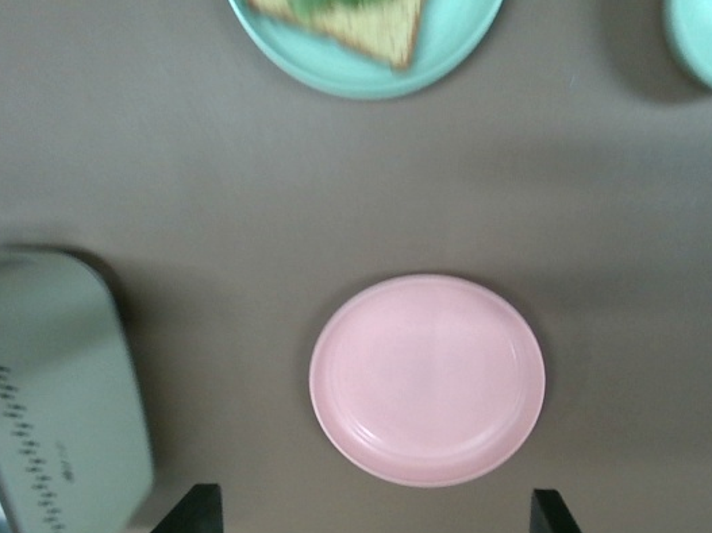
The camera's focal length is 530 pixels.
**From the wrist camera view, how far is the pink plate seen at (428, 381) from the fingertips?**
11.8 inches

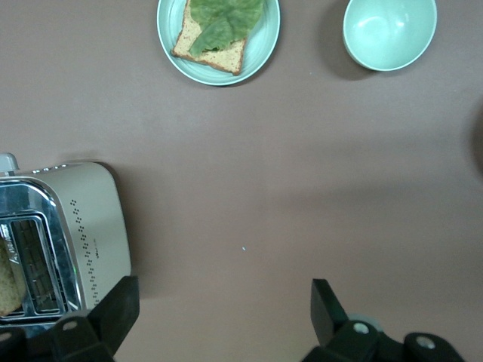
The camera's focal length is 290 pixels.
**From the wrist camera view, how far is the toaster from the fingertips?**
13.0 inches

